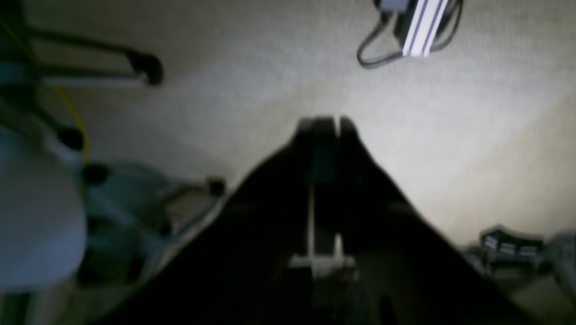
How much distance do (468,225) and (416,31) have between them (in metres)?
1.04

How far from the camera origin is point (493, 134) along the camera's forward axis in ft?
3.07

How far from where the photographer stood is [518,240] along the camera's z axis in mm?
1426

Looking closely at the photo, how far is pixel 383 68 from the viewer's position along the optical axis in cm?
79.4

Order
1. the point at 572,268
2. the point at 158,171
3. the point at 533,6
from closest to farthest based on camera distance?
the point at 533,6
the point at 158,171
the point at 572,268

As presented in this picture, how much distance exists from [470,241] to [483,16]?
1170 millimetres

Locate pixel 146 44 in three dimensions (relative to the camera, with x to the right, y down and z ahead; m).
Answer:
(-0.328, -0.276, 0.796)

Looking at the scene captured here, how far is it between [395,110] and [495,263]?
4.108 ft

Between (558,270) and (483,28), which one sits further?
(558,270)

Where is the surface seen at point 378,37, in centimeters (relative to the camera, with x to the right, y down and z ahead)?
(21.3, -29.2, 73.4)

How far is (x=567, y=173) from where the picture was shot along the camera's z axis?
1.05 metres

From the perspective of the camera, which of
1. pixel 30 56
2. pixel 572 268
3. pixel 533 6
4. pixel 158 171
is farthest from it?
pixel 572 268

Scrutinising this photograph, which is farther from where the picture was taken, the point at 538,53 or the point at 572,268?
the point at 572,268

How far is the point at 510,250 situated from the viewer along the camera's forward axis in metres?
1.47

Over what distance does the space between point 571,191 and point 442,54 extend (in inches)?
35.88

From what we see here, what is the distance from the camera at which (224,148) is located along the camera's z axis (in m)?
1.06

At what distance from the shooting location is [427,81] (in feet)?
2.67

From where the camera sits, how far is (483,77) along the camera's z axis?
789mm

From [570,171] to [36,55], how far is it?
1.66 metres

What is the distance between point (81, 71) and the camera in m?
0.86

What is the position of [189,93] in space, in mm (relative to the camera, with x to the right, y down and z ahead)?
(-261, -184, 899)

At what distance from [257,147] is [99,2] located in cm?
52.8

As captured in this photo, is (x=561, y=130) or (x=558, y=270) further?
(x=558, y=270)
